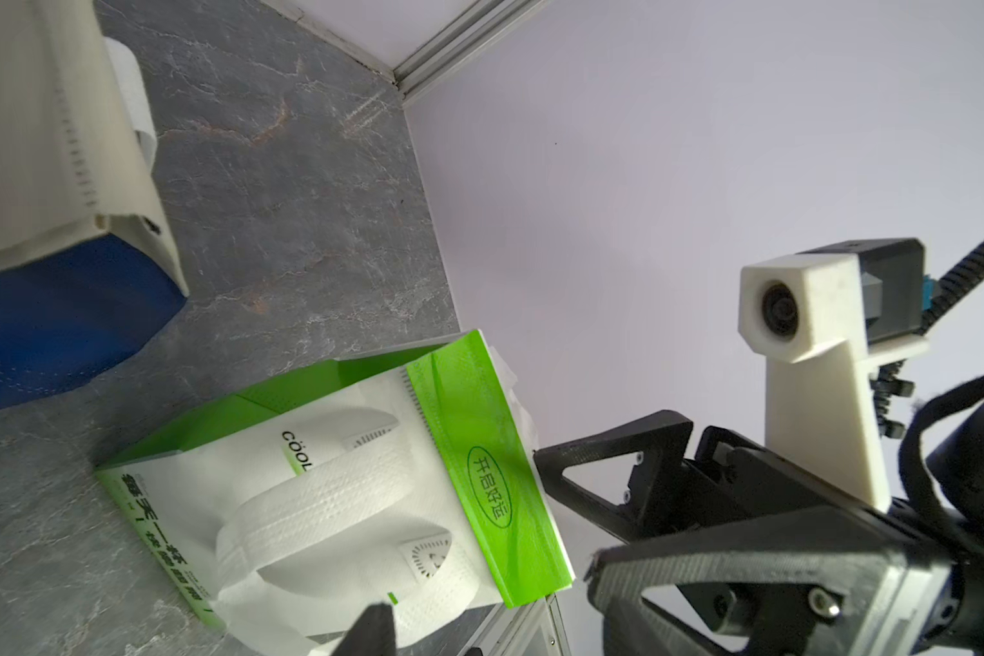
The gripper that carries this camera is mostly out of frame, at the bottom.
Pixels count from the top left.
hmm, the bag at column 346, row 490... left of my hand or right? Left
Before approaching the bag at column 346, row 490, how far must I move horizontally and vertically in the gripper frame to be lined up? Left: 0.059 metres, then down: 0.029 metres
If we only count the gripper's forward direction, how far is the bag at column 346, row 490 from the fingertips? 0.077 metres
